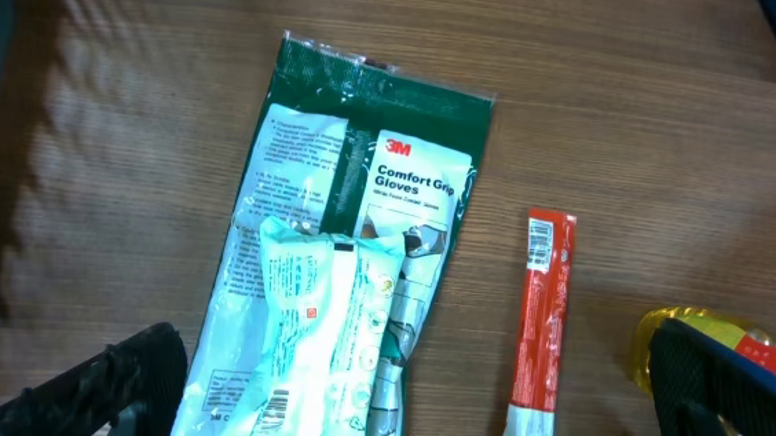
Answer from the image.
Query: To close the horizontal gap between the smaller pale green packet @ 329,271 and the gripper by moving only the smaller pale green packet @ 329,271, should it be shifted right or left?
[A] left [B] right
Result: B
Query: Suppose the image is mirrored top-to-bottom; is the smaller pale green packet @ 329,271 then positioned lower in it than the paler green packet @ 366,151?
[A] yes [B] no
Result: B
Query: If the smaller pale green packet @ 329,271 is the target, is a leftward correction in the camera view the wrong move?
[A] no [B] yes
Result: A
